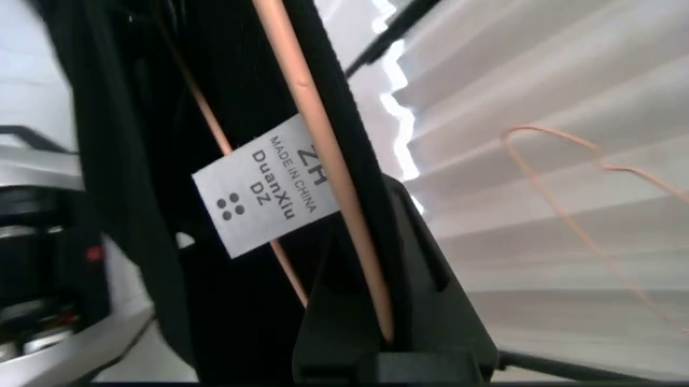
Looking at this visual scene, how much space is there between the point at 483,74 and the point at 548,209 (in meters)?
0.504

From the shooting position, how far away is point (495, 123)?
1145mm

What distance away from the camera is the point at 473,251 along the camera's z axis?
1210 mm

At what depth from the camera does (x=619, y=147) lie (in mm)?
833

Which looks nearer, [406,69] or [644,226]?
[644,226]

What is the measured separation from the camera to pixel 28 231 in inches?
28.82

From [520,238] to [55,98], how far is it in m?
1.385

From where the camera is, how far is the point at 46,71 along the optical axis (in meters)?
0.920

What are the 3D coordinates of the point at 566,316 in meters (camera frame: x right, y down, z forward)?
(0.595, 0.324, 0.908)

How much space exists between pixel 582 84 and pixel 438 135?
0.525 meters

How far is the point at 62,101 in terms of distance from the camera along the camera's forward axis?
3.032 feet

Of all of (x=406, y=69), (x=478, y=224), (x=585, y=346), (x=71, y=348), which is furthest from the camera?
(x=406, y=69)

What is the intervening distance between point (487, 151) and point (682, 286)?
0.616m

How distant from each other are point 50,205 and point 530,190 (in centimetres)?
124.3

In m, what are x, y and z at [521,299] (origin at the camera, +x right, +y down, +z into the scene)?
(0.536, 0.314, 1.029)

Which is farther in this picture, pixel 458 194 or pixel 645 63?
pixel 458 194

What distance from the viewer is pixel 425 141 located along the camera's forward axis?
1410mm

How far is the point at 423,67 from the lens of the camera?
1.396 m

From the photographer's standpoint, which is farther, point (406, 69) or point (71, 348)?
point (406, 69)

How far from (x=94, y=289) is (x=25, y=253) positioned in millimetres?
166

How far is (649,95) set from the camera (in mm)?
776

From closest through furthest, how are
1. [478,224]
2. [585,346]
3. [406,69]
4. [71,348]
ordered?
1. [71,348]
2. [585,346]
3. [478,224]
4. [406,69]

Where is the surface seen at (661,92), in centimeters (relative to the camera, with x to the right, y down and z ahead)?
(70.9, -22.6, 75.7)
